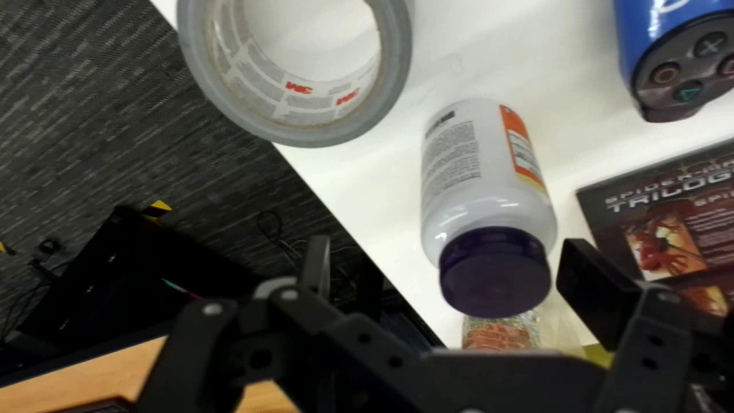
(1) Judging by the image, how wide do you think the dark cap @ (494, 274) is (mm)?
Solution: 44 mm.
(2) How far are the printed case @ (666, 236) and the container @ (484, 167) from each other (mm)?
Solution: 129 mm.
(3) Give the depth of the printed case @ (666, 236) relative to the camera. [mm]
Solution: 235 mm.
